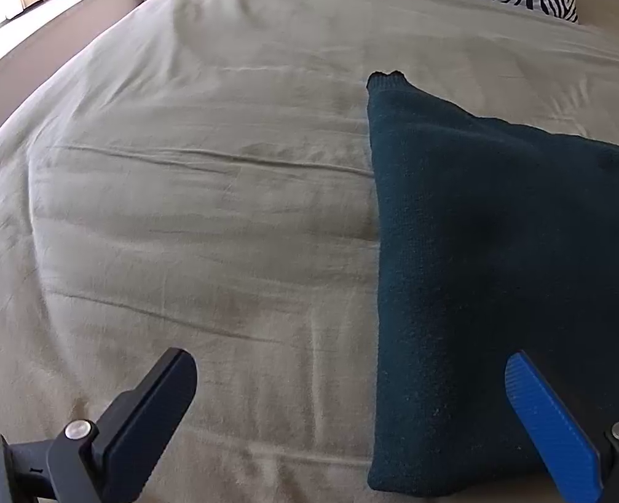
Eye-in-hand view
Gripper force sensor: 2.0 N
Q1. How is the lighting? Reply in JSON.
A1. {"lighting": "dim, soft indoor light"}

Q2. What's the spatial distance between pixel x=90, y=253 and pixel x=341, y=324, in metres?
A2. 0.192

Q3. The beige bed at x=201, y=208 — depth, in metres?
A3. 0.272

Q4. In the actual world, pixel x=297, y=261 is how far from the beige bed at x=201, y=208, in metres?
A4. 0.086

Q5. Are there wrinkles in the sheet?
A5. Yes, several creases.

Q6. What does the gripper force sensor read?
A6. The gripper force sensor reads 2.0 N.

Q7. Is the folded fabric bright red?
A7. No, it's dark teal.

